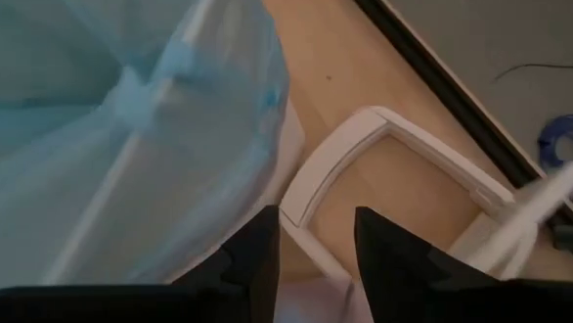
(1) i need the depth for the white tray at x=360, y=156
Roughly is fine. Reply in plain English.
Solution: Its depth is about 39 cm.
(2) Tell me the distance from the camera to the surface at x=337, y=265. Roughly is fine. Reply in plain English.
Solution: The depth is 37 cm.
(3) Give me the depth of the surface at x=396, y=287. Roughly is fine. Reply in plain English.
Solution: That's 7 cm.
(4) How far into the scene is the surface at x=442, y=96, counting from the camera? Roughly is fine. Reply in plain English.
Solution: Estimated at 38 cm.
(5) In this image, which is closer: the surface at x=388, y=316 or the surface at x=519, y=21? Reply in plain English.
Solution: Looks like the surface at x=388, y=316.
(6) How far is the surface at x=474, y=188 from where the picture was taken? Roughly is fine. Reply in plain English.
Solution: Roughly 35 cm.
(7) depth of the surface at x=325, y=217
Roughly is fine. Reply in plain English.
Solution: Somewhere near 39 cm.
